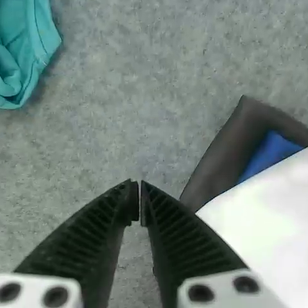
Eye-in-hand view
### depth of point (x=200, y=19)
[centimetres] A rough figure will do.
19 cm

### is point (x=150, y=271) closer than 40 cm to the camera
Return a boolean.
true

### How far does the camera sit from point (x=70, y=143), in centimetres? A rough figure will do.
21 cm

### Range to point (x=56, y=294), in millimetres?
74 mm

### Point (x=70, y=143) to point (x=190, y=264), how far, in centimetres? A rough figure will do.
15 cm

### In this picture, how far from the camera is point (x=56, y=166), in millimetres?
219 mm

